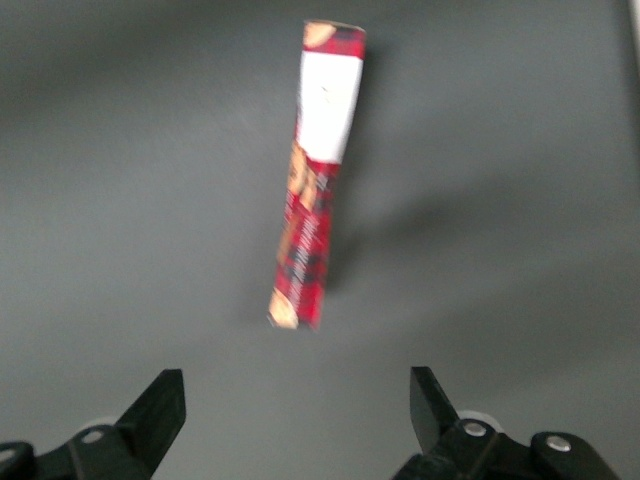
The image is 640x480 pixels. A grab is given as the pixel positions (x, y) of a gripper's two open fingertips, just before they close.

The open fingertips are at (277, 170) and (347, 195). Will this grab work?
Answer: Yes

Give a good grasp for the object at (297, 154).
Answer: [[279, 179], [346, 189]]

